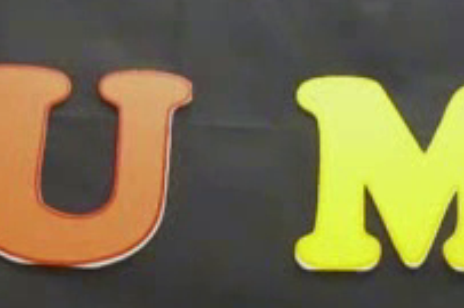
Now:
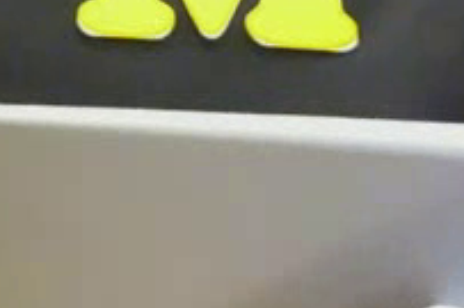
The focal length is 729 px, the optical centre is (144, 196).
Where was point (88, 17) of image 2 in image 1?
[305, 251]
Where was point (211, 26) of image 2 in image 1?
[413, 255]
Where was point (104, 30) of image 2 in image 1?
[319, 264]
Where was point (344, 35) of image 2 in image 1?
out of view
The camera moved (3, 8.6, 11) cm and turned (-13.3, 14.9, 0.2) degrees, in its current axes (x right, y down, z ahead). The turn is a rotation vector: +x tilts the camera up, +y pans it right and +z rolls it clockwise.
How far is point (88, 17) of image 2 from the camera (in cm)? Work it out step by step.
In image 1: (305, 251)
Lens distortion: too large to triangulate
Estimated depth ≈ 78.9 cm
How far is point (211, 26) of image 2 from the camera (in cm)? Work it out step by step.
In image 1: (413, 255)
Lens distortion: too large to triangulate
Estimated depth ≈ 81.6 cm
